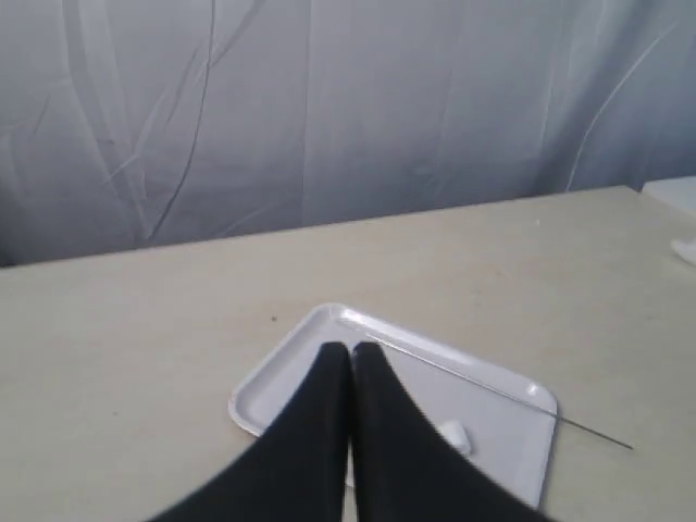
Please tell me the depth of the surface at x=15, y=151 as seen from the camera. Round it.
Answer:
Approximately 28 in.
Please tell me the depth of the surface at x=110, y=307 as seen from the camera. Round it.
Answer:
Approximately 23 in.
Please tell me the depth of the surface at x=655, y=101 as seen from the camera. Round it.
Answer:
Approximately 43 in.
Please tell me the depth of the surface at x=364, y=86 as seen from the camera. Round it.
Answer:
Approximately 32 in.
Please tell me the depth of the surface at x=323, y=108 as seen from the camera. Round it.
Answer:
Approximately 32 in.
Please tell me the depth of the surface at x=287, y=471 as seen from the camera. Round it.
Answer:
Approximately 3 in.
